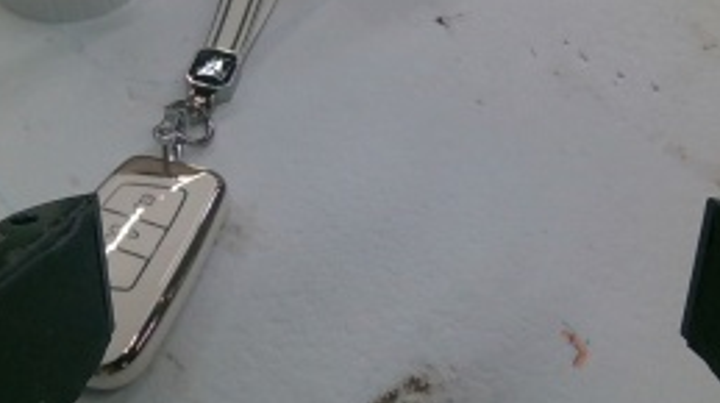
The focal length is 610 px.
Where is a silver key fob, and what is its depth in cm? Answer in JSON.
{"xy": [162, 195], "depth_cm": 17.5}
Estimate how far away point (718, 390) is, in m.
0.175
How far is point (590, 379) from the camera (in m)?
0.173
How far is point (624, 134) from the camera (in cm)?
22.5
